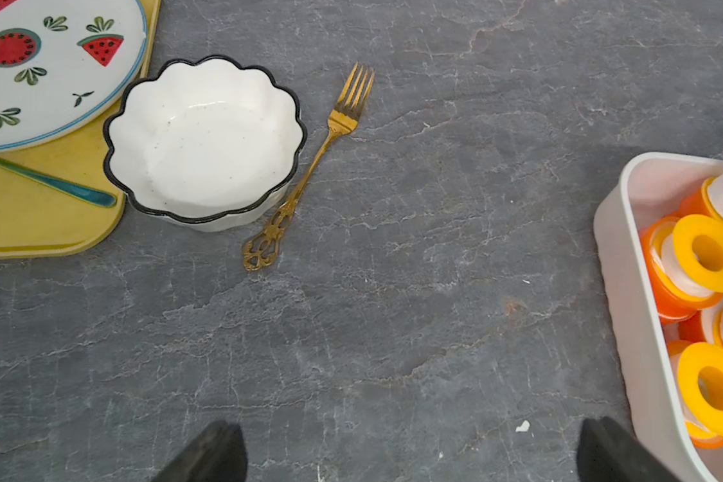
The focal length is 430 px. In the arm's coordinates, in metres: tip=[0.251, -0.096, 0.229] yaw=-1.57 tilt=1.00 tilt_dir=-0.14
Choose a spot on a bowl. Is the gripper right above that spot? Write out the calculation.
Bowl: at (204, 144)
Where the gripper would land: (341, 448)
Offset right in the image ≈ -0.130 m
Offset up in the image ≈ 0.206 m
Image right, in the arm's axes = (cos(yaw), sin(yaw)) = (cos(-1.57), sin(-1.57)) = (0.001, -1.000)
Image up, in the arm's axes = (-sin(yaw), cos(yaw)) = (1.000, 0.001)
Move = offset right · image right + offset up · image up = -0.130 · (0.001, -1.000) + 0.206 · (1.000, 0.001) = (0.206, 0.130) m
Goal = tip + move = (0.251, -0.096) + (0.206, 0.130) = (0.457, 0.034) m
Length of the move = √(0.206² + 0.130²) = 0.244 m
Lined up (within 0.02 m)? 0.244 ≥ 0.02, so no
